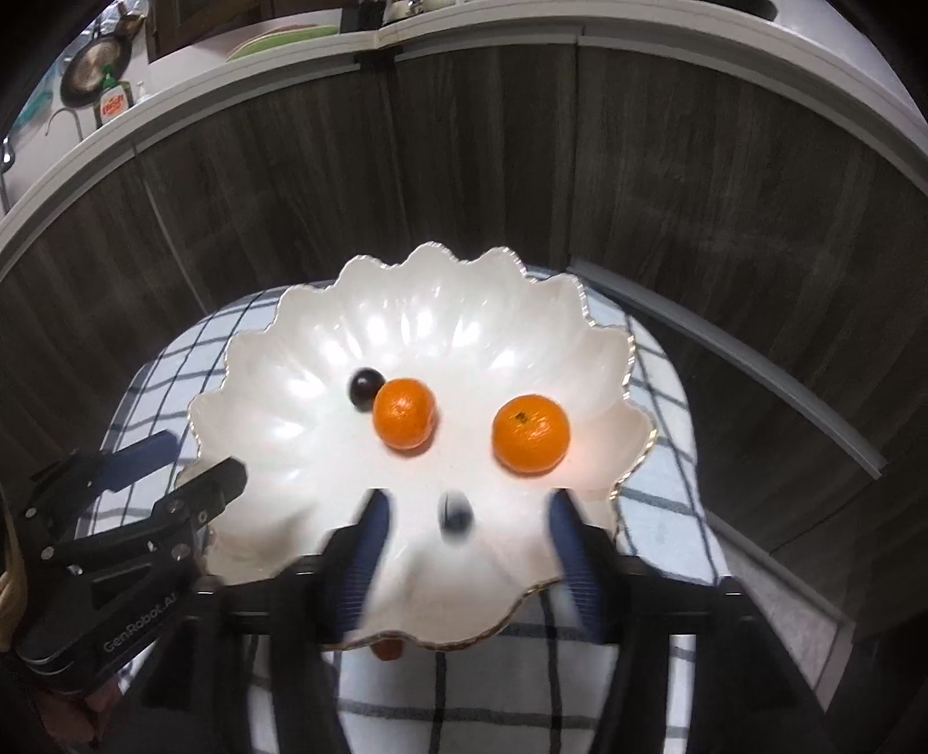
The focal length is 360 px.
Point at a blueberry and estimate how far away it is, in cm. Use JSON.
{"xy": [365, 383], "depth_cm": 24.7}
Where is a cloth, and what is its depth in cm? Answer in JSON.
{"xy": [529, 689], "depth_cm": 13.7}
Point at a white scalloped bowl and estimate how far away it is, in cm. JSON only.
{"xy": [485, 333], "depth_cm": 27.5}
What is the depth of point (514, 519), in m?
0.193
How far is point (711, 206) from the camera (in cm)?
27.8
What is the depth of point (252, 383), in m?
0.235
